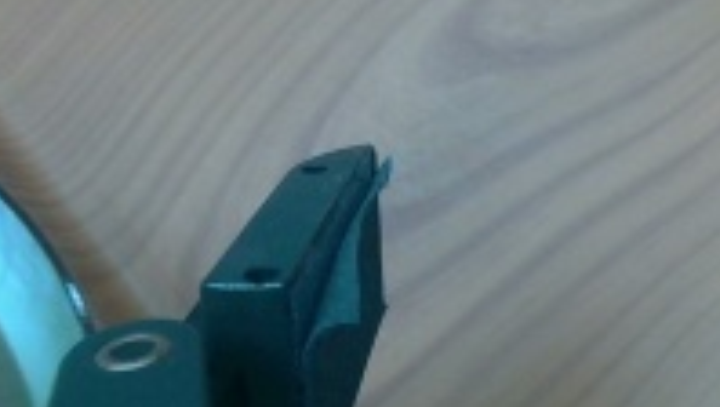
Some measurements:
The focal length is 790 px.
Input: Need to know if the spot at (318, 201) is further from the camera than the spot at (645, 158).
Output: nope
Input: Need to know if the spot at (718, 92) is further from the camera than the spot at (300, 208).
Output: yep
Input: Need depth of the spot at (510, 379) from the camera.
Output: 159 mm
